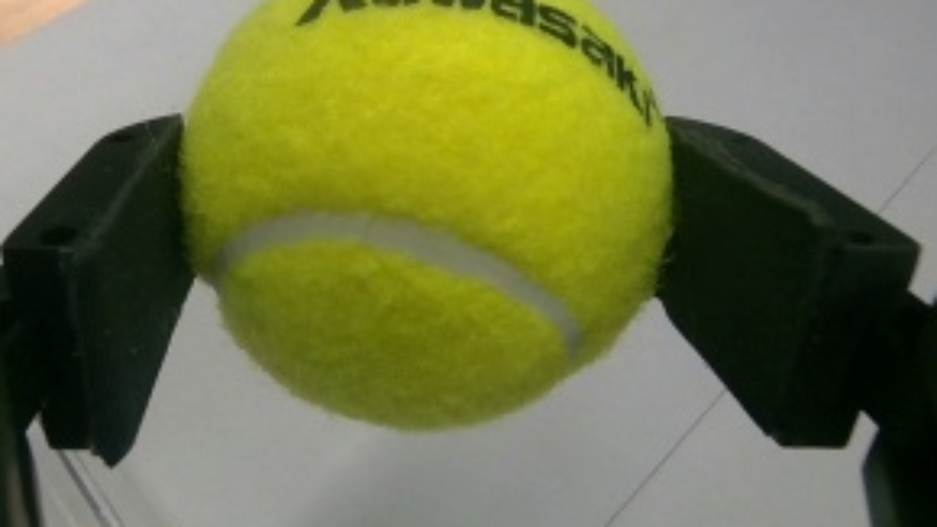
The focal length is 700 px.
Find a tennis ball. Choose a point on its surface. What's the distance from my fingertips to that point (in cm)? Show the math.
Where the fingertips would meet: pixel (405, 196), depth ≈ 10.8 cm
Tennis ball: pixel (424, 153), depth ≈ 8.1 cm
Ahead = object depth − fingertip depth = 8.1 − 10.8 = -2.7 cm
Right of the fingertips ≈ 0.1 cm
Down from the fingertips ≈ -0.4 cm
Distance = √(ahead² + right² + down²) = √((-2.7)² + 0.1² + (-0.4)²) = 2.7 cm
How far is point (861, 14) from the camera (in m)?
0.317
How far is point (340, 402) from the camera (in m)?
0.099
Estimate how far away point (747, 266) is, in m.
0.088
